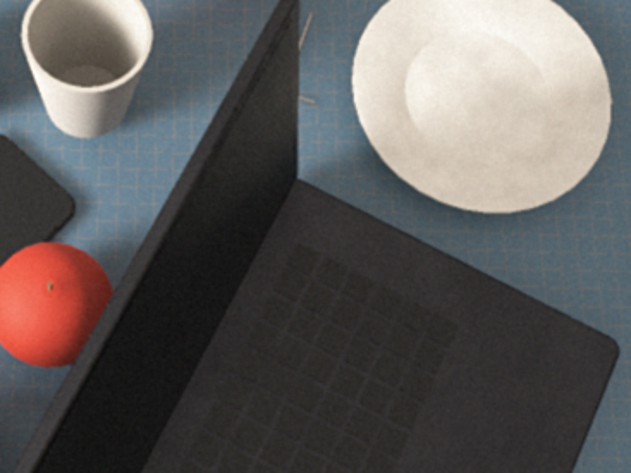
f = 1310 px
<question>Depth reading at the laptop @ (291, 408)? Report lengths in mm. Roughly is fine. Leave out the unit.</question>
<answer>786</answer>
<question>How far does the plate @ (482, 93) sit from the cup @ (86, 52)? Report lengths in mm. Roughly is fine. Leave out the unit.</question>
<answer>264</answer>
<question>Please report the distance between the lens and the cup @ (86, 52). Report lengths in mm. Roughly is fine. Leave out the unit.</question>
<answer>830</answer>
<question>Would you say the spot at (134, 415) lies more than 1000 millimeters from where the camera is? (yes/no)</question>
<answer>no</answer>
